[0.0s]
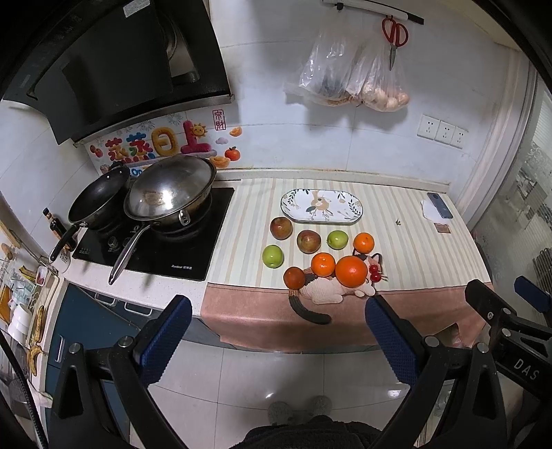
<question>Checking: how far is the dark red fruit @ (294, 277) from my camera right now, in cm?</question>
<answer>around 50.5 cm</answer>
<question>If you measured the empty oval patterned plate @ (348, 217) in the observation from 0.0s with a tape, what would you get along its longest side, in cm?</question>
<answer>around 28.4 cm</answer>
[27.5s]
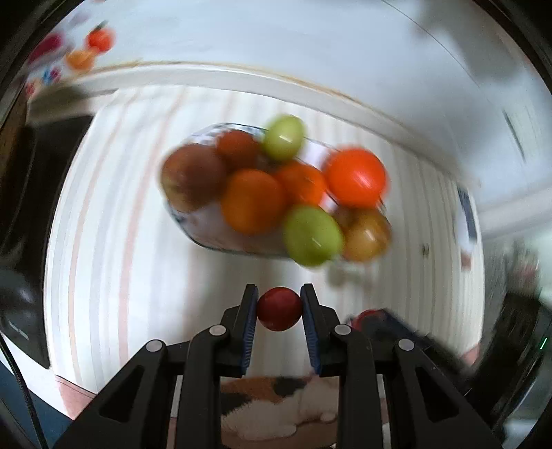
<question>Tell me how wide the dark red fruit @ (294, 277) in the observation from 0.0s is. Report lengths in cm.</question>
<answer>around 5.7 cm</answer>
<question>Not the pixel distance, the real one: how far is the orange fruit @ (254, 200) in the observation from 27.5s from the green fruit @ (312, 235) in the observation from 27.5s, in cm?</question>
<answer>around 6.2 cm</answer>
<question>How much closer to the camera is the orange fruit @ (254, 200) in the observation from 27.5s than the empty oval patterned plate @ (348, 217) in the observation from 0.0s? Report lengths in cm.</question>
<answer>48.4 cm</answer>
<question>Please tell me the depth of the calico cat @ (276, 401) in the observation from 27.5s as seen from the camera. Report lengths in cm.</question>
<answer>around 21.0 cm</answer>
